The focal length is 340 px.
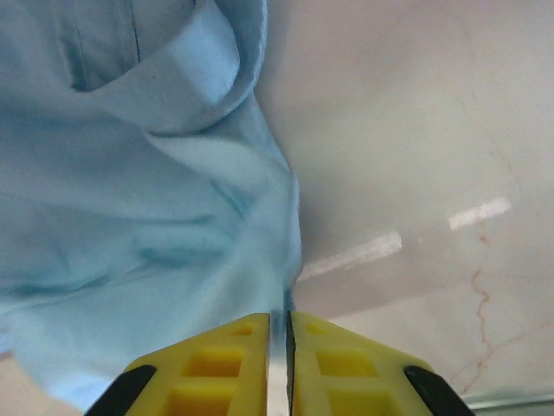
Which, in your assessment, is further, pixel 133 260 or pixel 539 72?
pixel 133 260

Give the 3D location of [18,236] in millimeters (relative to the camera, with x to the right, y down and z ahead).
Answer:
(-205, 22, 268)

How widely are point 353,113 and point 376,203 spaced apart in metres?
0.05

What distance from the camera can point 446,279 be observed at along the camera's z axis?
0.682 feet

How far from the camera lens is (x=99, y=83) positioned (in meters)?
0.21

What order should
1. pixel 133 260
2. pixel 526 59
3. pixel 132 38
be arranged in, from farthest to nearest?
1. pixel 133 260
2. pixel 132 38
3. pixel 526 59

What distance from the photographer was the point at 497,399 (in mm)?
230

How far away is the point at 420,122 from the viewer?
179 millimetres

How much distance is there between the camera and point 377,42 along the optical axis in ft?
0.56

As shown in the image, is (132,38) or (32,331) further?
(32,331)

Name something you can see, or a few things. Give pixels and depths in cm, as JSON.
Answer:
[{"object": "blue shirt", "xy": [131, 217], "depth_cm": 23.5}]

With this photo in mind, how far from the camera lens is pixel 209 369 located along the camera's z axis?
0.07 m

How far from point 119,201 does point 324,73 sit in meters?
0.16

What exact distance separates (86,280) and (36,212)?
0.213 feet

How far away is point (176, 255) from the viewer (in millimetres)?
226

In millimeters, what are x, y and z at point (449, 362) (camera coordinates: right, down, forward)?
(119, 105, 230)

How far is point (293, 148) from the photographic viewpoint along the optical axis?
0.664 ft

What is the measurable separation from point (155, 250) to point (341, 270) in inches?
5.00
